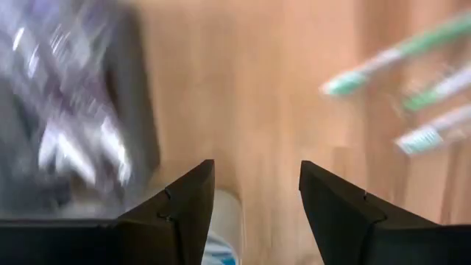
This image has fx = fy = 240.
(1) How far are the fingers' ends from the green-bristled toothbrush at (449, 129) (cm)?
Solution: 20.2cm
